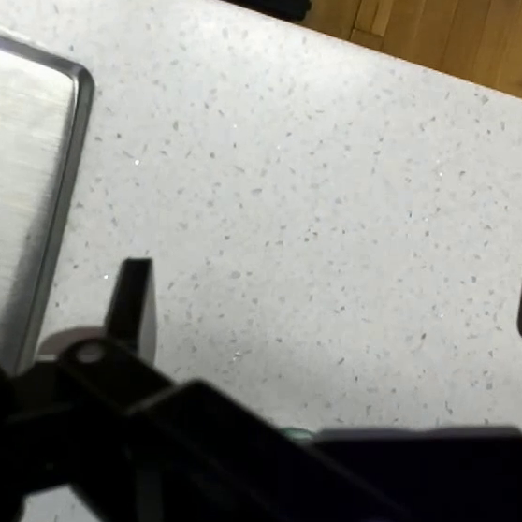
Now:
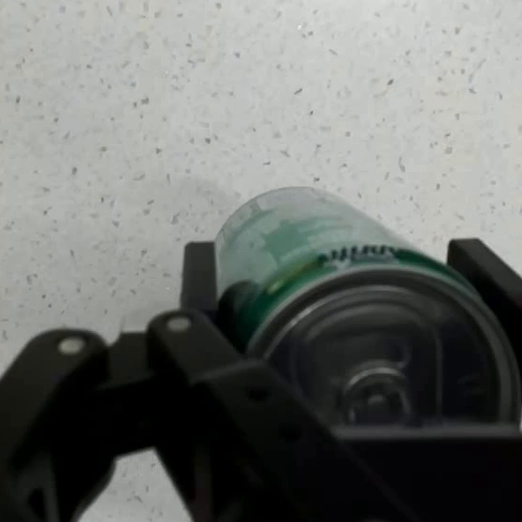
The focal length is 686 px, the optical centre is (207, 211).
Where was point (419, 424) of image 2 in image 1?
moved
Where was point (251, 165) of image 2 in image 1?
hidden
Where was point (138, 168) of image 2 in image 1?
hidden
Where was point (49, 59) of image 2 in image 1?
hidden
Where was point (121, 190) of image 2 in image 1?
hidden
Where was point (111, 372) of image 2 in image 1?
on the gripper
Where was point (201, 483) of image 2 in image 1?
on the gripper
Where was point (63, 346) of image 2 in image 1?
on the gripper
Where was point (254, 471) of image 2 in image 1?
on the gripper
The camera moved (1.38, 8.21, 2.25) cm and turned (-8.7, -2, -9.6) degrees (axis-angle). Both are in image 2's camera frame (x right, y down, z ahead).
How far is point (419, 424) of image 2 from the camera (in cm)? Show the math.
In image 1: it moved, so can't triangulate
Depth by eye ≈ 13.6 cm
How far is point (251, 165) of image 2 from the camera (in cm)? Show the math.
In image 1: hidden, so can't triangulate
Depth by eye ≈ 29.9 cm
